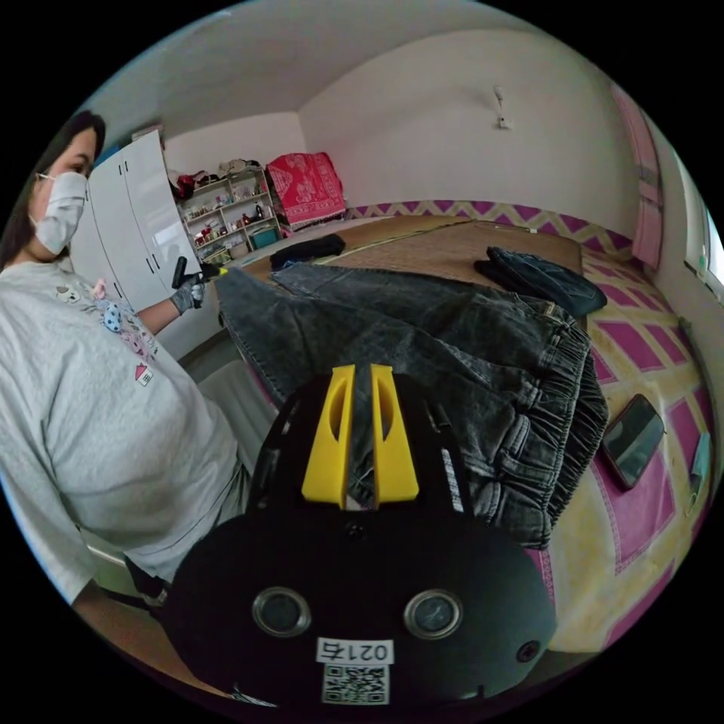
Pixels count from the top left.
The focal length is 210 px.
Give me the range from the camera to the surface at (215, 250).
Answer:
roughly 259.9 cm
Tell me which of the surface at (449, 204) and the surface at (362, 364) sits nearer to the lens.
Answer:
the surface at (362, 364)
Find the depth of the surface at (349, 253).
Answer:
roughly 109.4 cm
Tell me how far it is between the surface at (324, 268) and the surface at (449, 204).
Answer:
roughly 203.8 cm
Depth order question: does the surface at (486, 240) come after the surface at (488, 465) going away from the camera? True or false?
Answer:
true
